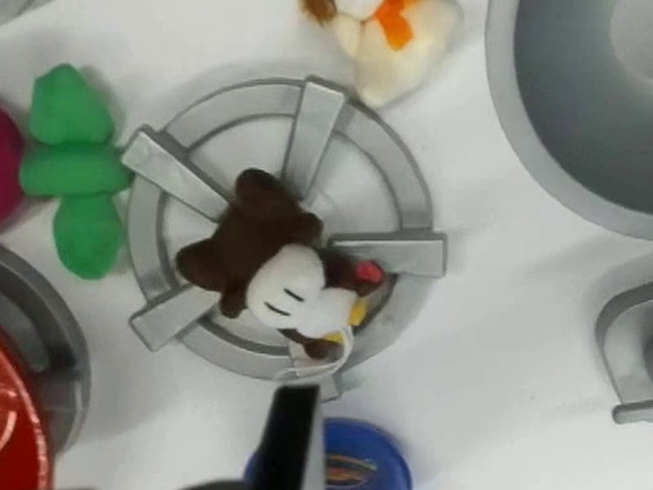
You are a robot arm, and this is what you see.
**Report the depth value at the spot at (468,93). No need to be exact. Use a full sentence.**
The spot at (468,93) appears at a camera distance of 15 inches.

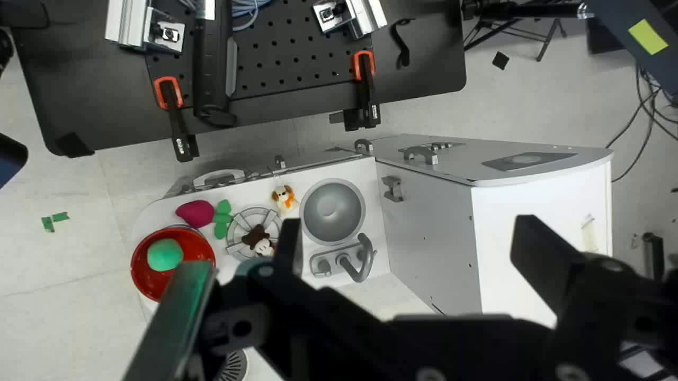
**Report the depth value at the spot at (230,223). No need to be exact. Use a full sentence.**
The spot at (230,223) appears at a camera distance of 34 inches.

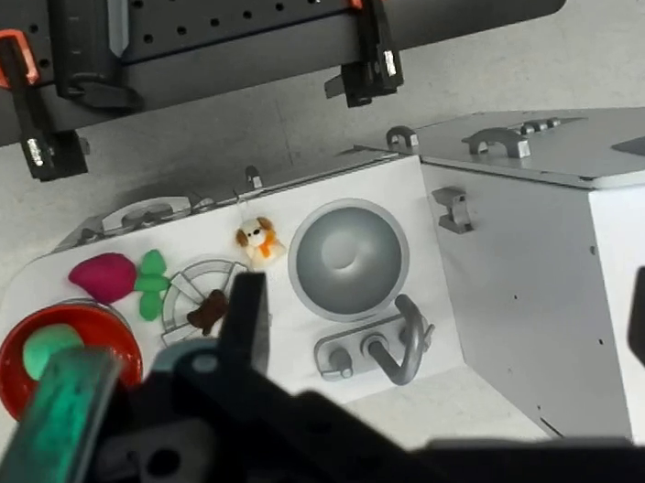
**Report the depth value at the spot at (109,470). No need to be exact. Use a full sentence.**
The spot at (109,470) appears at a camera distance of 4 inches.

